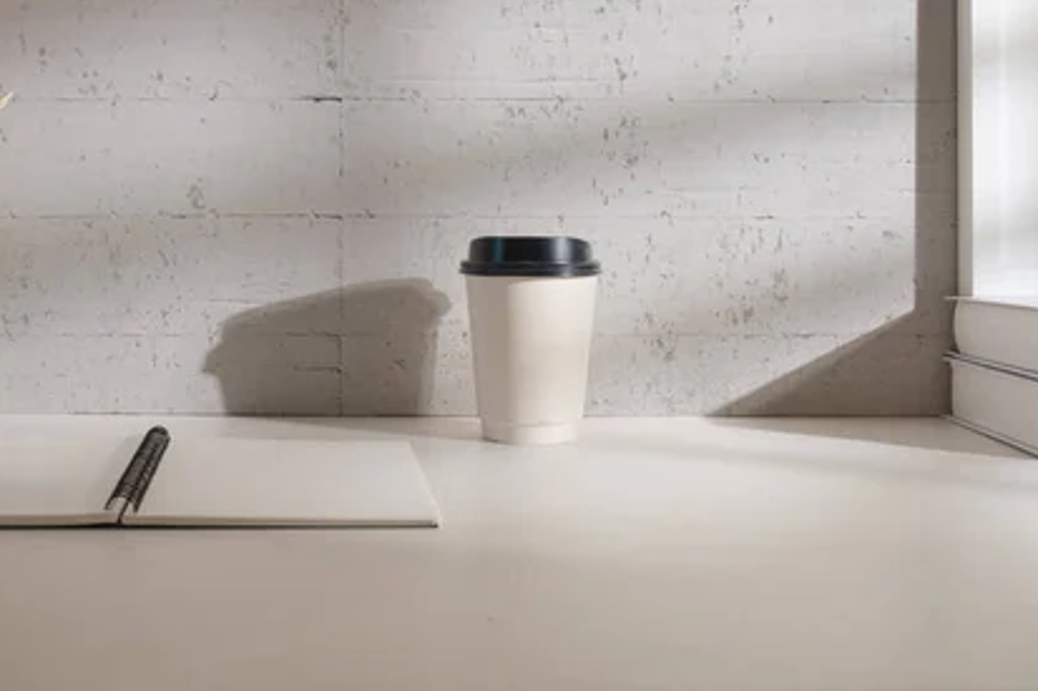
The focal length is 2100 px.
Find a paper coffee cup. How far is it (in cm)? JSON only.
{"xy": [531, 335], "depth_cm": 123.0}
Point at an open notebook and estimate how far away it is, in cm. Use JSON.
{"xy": [134, 483], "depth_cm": 106.5}
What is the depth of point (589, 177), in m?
1.368
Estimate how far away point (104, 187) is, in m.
1.371
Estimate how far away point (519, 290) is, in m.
1.230
